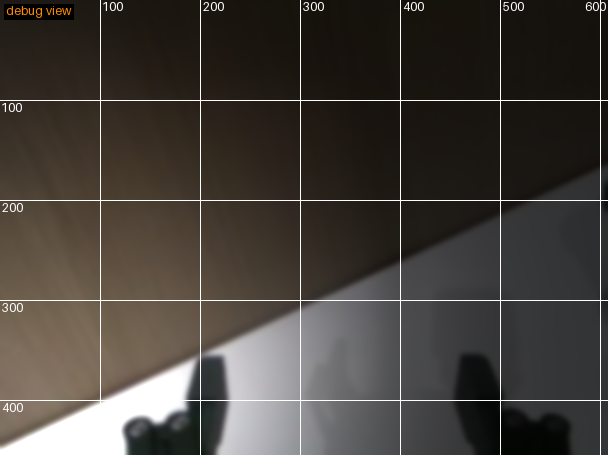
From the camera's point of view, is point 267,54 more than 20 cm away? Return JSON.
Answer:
{"result": true}
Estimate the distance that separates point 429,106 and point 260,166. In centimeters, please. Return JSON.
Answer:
{"result_cm": 13.7}
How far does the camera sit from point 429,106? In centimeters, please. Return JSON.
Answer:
{"result_cm": 41.5}
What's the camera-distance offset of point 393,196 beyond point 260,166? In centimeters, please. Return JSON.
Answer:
{"result_cm": 5.6}
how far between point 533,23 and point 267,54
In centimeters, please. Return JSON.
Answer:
{"result_cm": 21.8}
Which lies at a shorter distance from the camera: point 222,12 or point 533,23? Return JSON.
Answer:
{"result": "point 222,12"}
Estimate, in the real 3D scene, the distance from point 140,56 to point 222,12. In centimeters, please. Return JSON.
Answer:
{"result_cm": 5.3}
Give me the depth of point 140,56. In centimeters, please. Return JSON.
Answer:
{"result_cm": 31.8}
